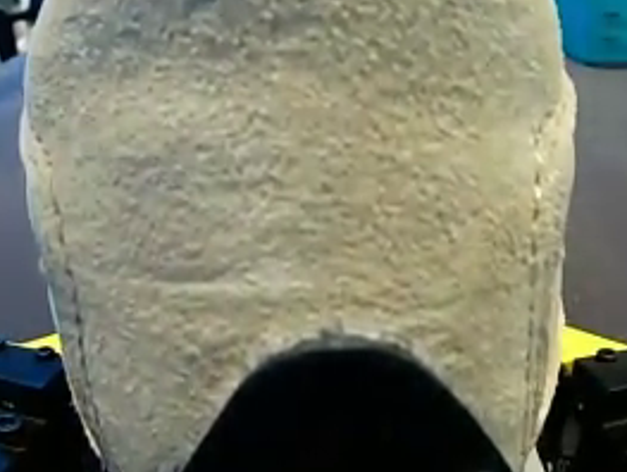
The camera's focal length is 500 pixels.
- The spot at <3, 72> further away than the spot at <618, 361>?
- Yes.
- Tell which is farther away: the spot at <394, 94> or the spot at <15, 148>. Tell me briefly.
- That would be the spot at <15, 148>.
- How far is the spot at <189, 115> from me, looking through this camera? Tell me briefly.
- It's roughly 1.9 inches from the lens.
